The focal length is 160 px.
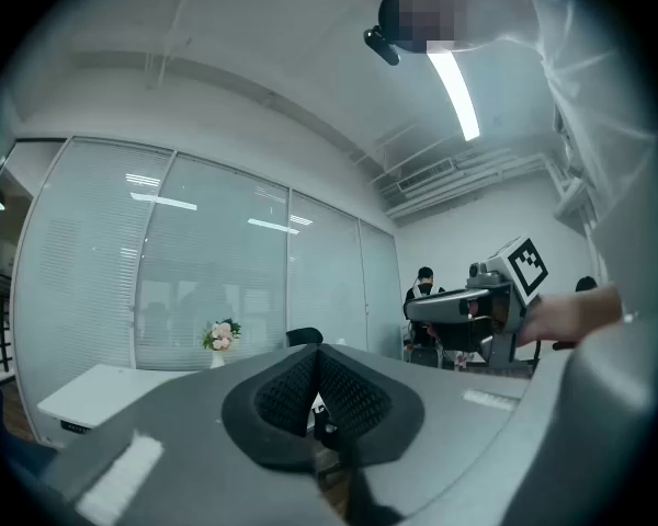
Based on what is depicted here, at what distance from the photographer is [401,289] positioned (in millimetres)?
2742

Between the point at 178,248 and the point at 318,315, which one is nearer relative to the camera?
the point at 178,248

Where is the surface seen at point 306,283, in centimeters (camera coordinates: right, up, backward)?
(-20.0, -18.1, -145.4)

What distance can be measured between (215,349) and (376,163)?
3187 millimetres

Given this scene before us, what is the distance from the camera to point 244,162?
123.8 centimetres

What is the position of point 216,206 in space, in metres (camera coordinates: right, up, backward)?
(-0.828, 0.422, -1.041)

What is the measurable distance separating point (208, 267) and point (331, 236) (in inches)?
48.73

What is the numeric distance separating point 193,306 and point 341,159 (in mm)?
2611

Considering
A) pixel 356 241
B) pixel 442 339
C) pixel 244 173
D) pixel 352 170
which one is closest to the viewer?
pixel 442 339

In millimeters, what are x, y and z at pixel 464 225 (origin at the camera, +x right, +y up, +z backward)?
(2248, 624, -2300)

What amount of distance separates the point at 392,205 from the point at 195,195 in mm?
3158

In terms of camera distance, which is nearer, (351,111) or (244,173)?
(244,173)

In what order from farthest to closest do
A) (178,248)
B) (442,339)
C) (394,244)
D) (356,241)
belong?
1. (394,244)
2. (356,241)
3. (178,248)
4. (442,339)

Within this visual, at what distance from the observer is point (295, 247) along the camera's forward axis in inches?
57.18

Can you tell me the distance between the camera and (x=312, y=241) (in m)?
1.598

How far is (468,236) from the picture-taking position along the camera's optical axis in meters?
2.232

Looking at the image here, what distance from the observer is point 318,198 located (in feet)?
5.789

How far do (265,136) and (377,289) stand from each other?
2321 millimetres

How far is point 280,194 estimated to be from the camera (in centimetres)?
145.5

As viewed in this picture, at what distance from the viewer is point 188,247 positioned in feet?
2.852

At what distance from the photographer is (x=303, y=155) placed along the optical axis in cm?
176.8

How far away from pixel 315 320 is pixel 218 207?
4.009 feet

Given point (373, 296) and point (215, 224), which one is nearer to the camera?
point (215, 224)
